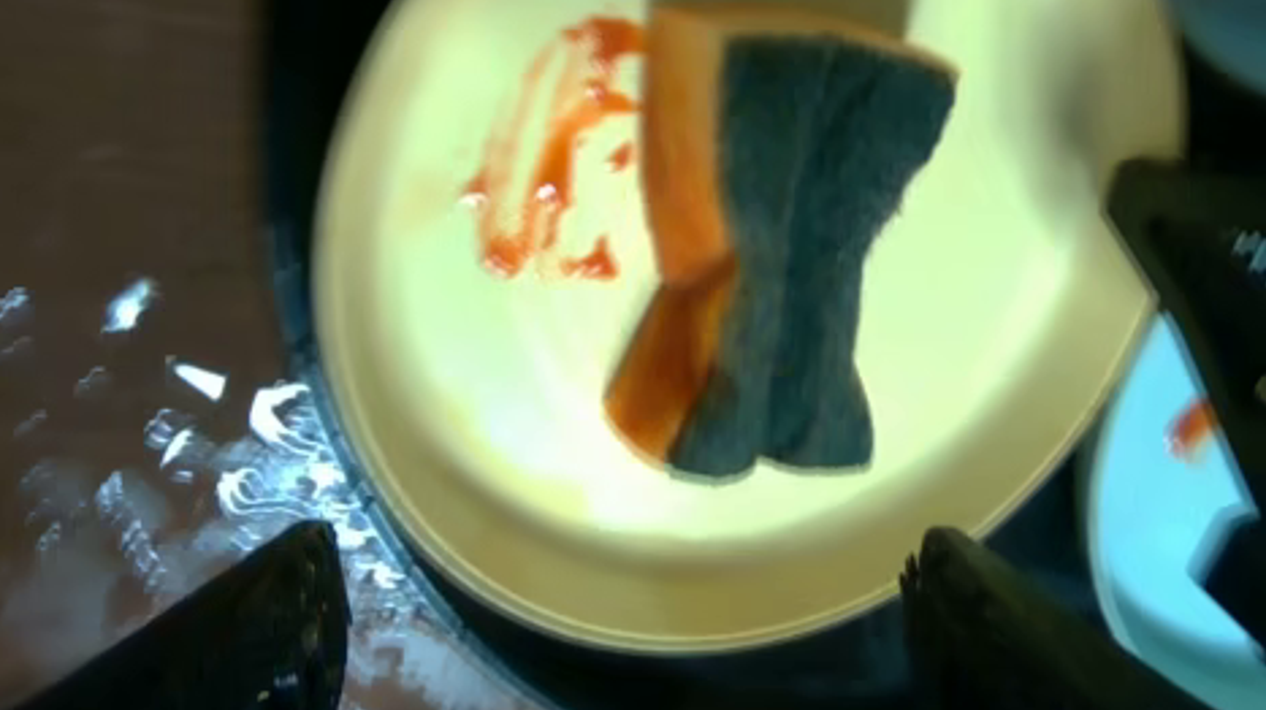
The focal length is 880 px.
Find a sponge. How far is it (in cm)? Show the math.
Position in the image: (798, 107)
Edges: (753, 464), (806, 20)
Apparent size = √((806 - 753)² + (464 - 20)²) = 447 px
True size ≈ 8.3 cm
Distance = focal length · true size / apparent size = 880 · 8.3 / 447 = 16.3 cm
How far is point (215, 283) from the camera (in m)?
0.168
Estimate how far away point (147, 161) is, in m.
0.157
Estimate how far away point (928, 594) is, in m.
0.091
